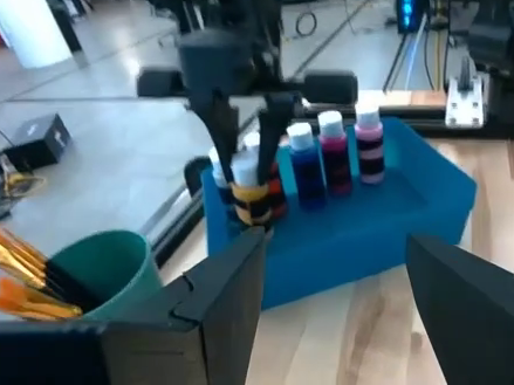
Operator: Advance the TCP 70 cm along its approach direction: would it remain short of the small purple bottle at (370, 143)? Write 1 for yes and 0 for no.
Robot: 0
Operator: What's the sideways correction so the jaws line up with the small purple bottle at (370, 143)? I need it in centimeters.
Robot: right 7.0
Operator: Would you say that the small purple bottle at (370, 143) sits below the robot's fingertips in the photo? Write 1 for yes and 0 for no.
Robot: 0
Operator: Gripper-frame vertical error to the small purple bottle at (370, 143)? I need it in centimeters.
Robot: down 5.9
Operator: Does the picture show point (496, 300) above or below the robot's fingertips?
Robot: below
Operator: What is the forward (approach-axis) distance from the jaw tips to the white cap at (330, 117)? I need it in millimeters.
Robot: 339
